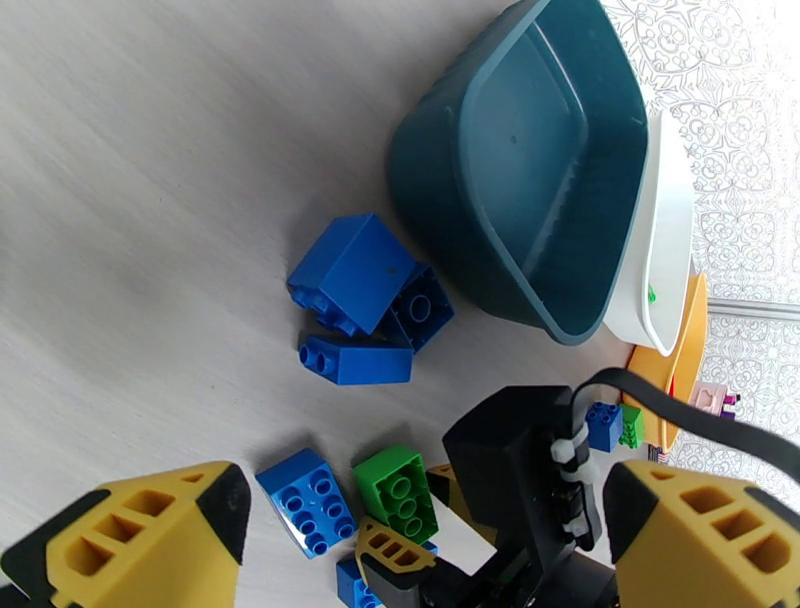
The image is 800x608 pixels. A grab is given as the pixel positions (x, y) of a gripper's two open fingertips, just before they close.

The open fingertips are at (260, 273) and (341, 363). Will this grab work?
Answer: No

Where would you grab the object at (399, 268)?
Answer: [[299, 201], [387, 320]]

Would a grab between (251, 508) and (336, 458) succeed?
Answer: Yes

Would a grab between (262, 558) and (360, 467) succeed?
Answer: No

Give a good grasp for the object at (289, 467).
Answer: [[300, 426], [309, 567]]

